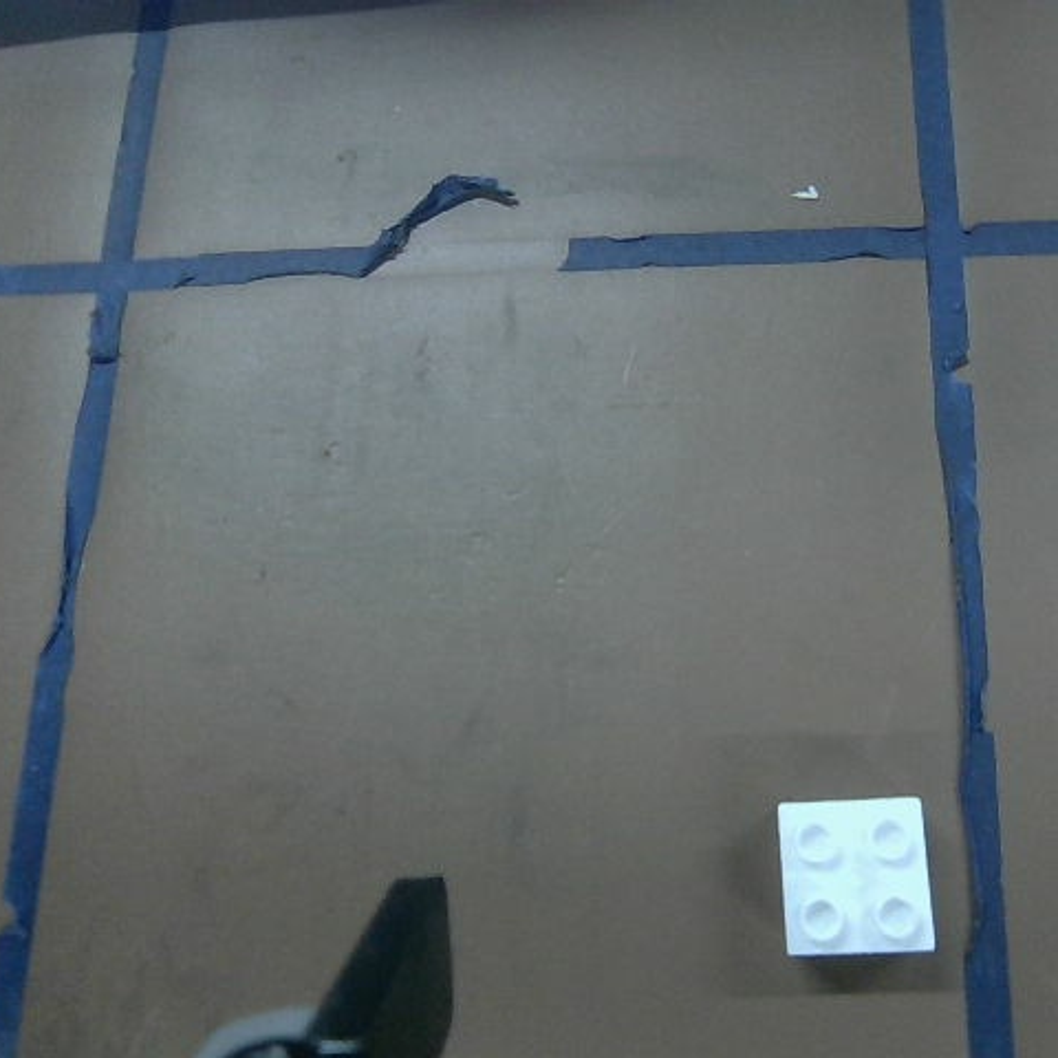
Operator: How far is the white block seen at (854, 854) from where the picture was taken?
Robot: Approximately 22.4 centimeters
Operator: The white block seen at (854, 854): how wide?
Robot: Approximately 3.1 centimeters
